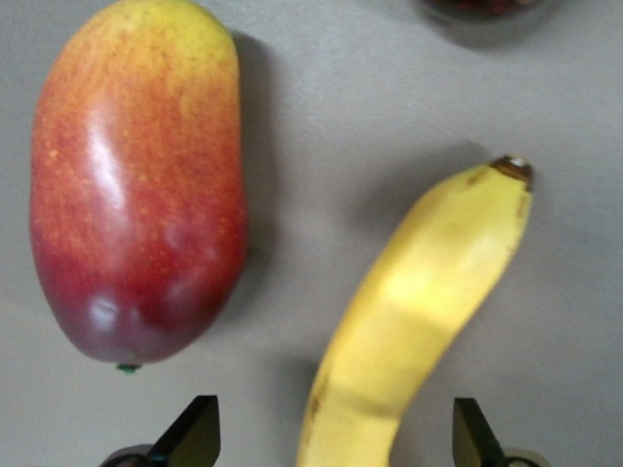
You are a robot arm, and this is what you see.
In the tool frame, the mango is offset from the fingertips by 53 millimetres to the left, 87 millimetres up and 35 millimetres back.
